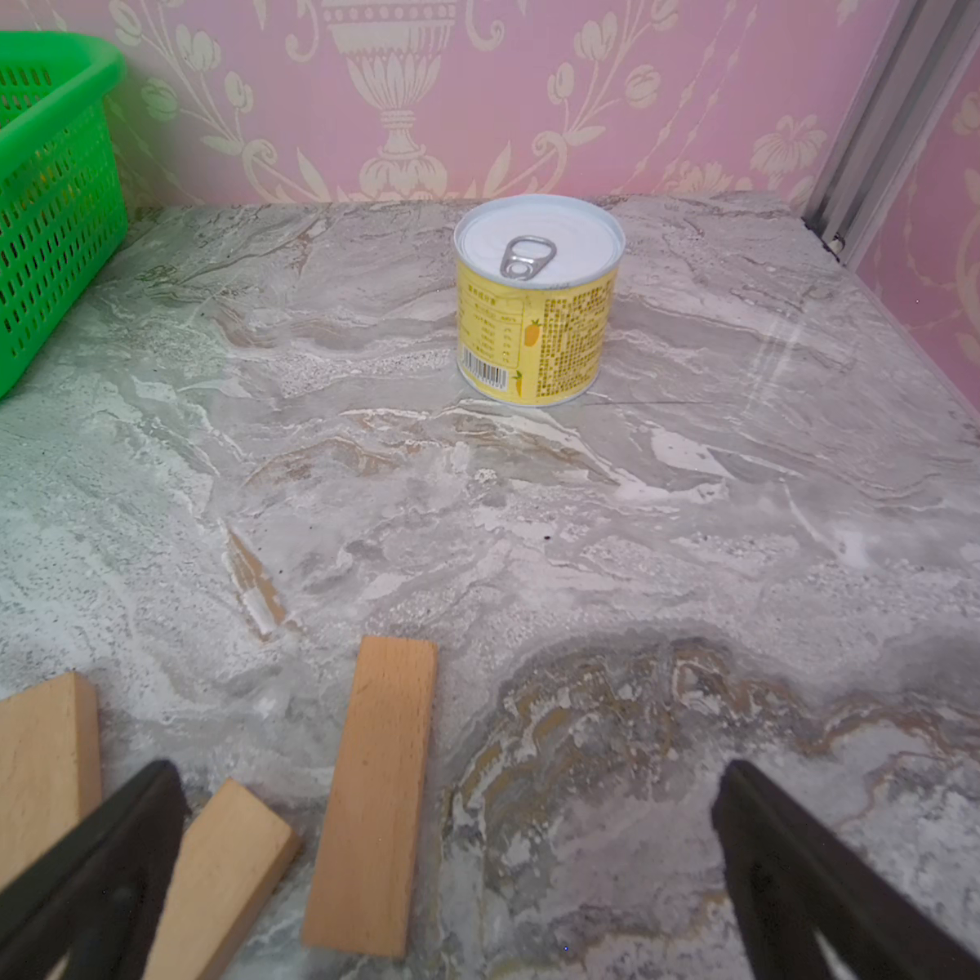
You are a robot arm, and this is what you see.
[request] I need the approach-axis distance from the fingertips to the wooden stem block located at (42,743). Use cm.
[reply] 4.6 cm
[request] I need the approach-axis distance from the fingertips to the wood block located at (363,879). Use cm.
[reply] 1.8 cm
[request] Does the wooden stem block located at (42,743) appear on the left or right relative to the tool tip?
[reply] left
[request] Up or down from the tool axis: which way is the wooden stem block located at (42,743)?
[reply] down
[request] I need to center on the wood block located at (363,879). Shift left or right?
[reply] left
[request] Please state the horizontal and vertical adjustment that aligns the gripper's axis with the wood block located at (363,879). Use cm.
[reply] left 2.0 cm, then down 5.5 cm
